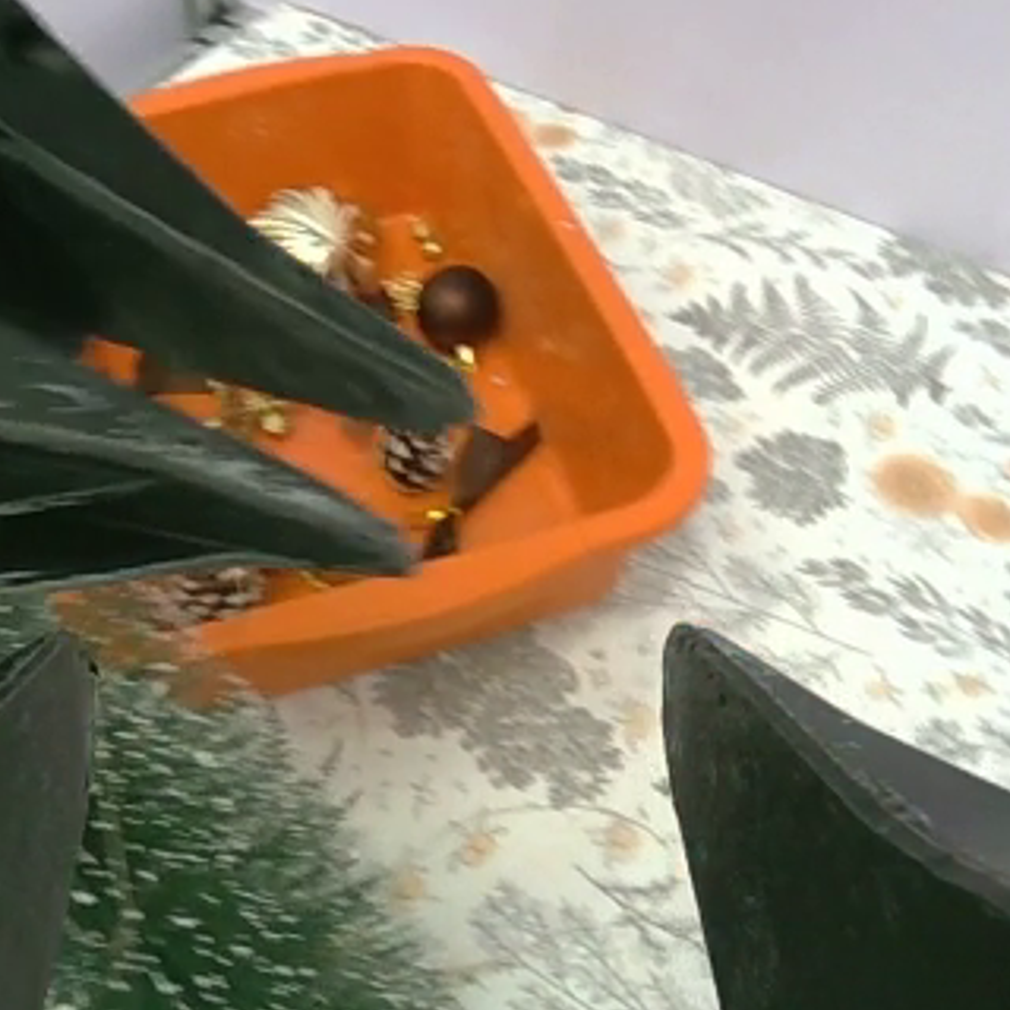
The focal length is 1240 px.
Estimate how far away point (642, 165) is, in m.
0.815
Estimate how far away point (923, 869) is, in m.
0.078
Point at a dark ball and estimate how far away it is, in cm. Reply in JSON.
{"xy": [459, 301], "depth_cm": 68.0}
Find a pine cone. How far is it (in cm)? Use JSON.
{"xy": [418, 459], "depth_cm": 63.0}
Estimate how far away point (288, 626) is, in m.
0.479
